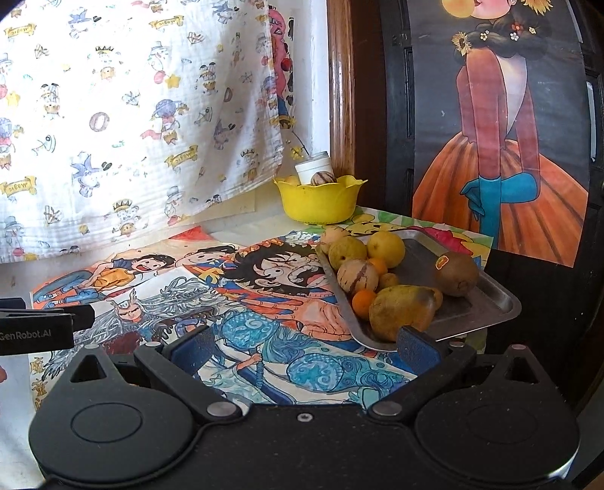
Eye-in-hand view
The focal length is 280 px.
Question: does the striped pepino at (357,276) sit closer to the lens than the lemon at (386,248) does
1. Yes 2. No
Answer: 1

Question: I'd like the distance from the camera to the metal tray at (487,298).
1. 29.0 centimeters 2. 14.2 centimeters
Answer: 1

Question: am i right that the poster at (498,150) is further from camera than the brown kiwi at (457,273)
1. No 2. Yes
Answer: 2

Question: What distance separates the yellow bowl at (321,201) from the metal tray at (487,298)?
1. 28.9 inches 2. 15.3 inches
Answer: 2

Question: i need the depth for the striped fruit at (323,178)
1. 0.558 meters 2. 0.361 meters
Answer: 1

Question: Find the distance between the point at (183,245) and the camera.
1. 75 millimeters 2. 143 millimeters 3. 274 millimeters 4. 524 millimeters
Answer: 4

